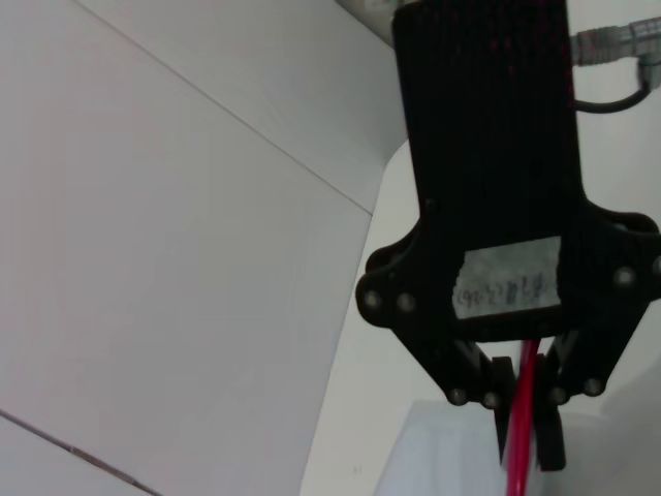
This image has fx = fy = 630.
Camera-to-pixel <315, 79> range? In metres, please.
0.762
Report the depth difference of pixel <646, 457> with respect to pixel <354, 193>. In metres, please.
-0.437
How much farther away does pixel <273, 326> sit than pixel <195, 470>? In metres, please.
0.100
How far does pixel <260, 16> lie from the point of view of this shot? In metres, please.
0.756
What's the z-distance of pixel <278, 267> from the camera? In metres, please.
0.554
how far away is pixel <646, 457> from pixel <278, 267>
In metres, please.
0.351
